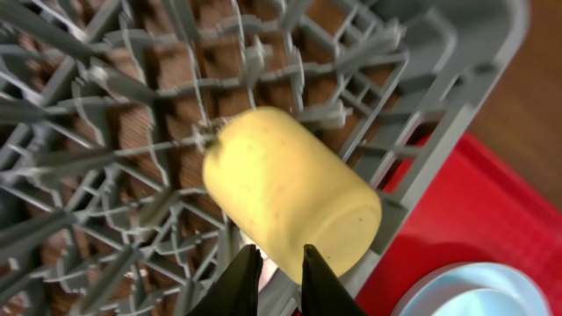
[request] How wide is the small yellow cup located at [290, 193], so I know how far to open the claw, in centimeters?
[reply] about 6.2 centimeters
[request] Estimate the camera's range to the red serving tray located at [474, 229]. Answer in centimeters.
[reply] about 28.0 centimeters
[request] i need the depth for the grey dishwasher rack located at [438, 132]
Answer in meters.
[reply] about 0.162 meters
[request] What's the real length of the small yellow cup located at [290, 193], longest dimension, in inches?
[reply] about 4.1 inches
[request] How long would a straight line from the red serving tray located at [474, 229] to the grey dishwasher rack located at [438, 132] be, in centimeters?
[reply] about 17.8 centimeters
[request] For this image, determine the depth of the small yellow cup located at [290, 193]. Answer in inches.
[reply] about 5.2 inches
